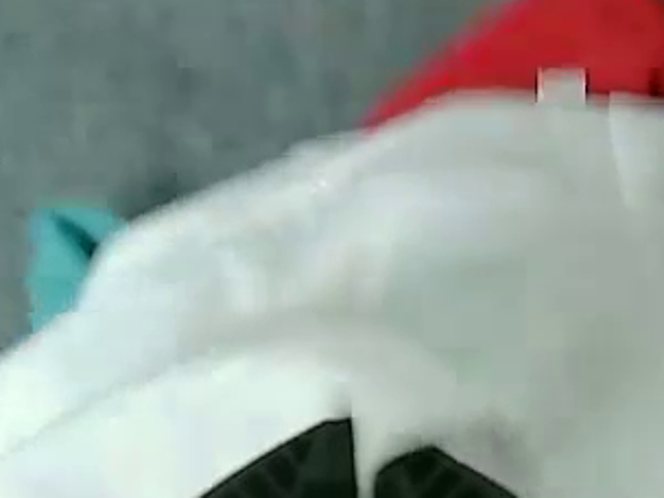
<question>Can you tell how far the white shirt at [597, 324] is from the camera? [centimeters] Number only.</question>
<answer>21.9</answer>
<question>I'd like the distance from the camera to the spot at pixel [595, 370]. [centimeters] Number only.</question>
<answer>21.3</answer>
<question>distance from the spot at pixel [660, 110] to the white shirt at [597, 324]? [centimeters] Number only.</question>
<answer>7.0</answer>
